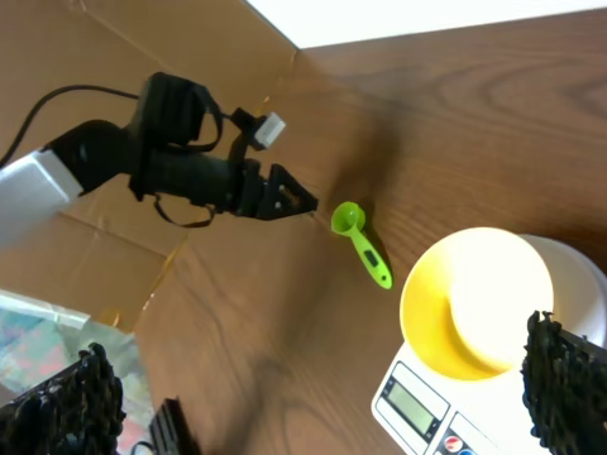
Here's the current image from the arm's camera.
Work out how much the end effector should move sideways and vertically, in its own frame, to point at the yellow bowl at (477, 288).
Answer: right 14.3 centimeters, down 12.1 centimeters
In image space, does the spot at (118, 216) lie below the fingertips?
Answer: no
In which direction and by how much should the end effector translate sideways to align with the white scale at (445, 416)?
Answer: right 11.7 centimeters
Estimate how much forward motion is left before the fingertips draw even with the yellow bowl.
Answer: about 22.1 centimeters
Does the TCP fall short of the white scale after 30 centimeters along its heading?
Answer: no
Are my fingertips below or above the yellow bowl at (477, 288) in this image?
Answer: below
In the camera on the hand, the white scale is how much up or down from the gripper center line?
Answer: down 21.8 centimeters
